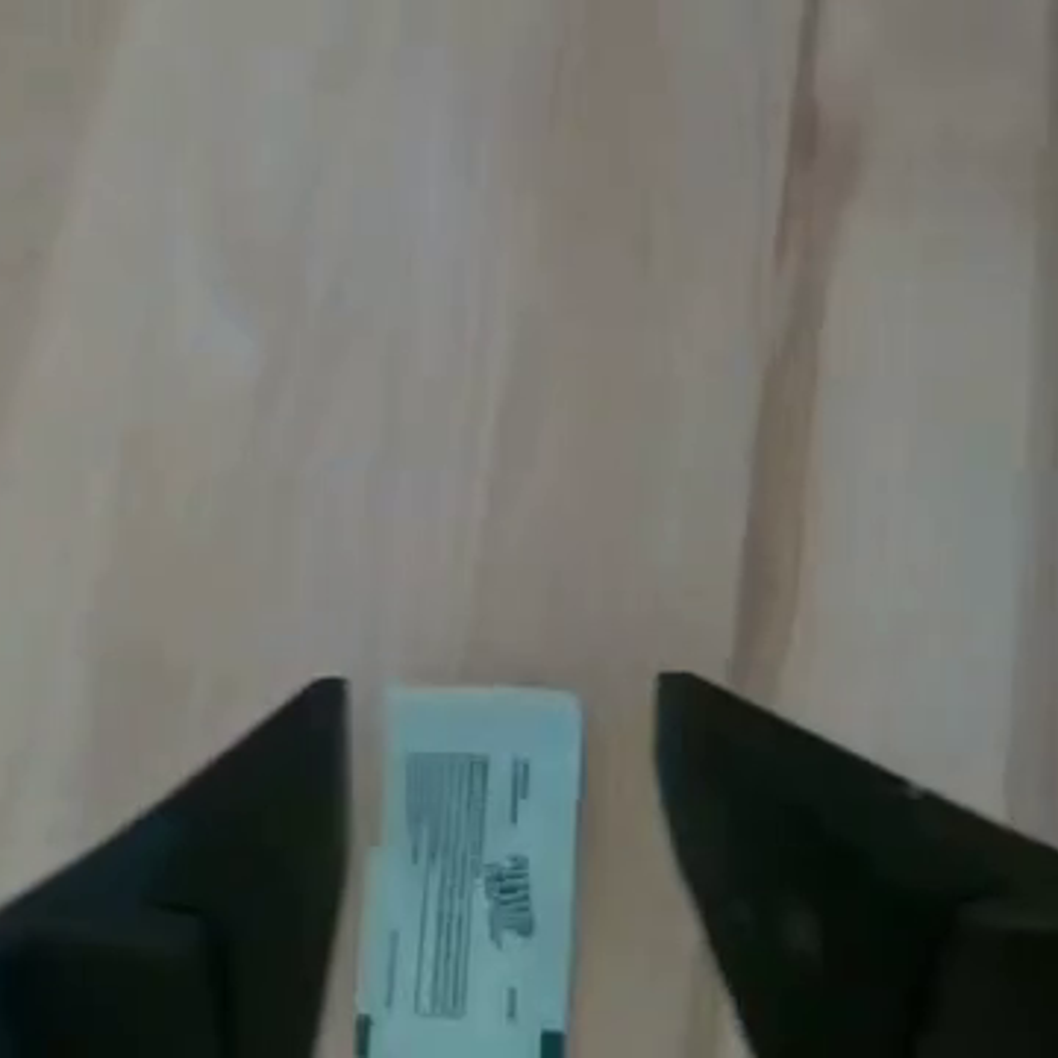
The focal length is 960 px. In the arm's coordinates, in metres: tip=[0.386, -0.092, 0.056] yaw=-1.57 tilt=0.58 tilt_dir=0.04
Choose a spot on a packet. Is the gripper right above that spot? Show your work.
Packet: pixel (483, 862)
Where the gripper would land: (474, 727)
Error right in the image ≈ 0.001 m
Error up in the image ≈ -0.023 m
Image right, in the arm's axes = (cos(yaw), sin(yaw)) = (cos(-1.57), sin(-1.57)) = (0.001, -1.000)
Image up, in the arm's axes = (-sin(yaw), cos(yaw)) = (1.000, 0.001)
Move = error right × image right + error up × image up = 0.001 × (0.001, -1.000) + (-0.023) × (1.000, 0.001) = (-0.023, -0.001) m
Target = tip + move = (0.386, -0.092) + (-0.023, -0.001) = (0.363, -0.093) m
Distance to move = √((-0.023)² + (-0.001)²) = 0.023 m
Lined up (within 0.02 m)? 0.023 ≥ 0.02, so no
